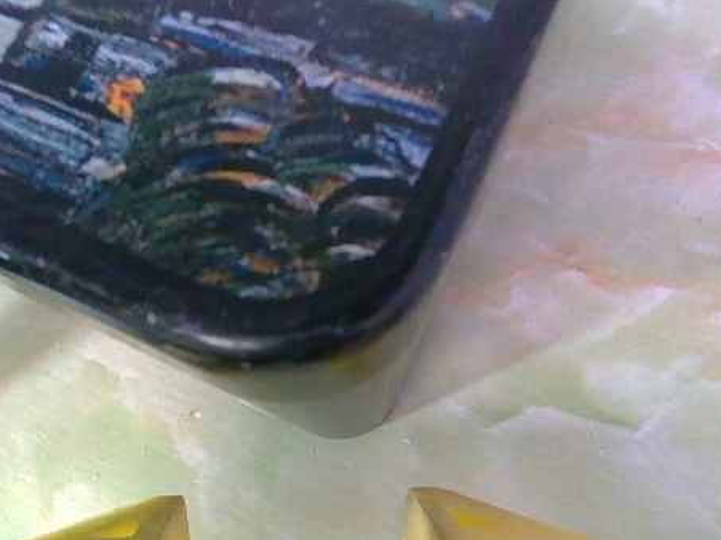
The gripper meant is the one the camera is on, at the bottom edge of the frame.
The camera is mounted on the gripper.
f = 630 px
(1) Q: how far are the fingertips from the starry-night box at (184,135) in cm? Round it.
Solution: 6 cm.
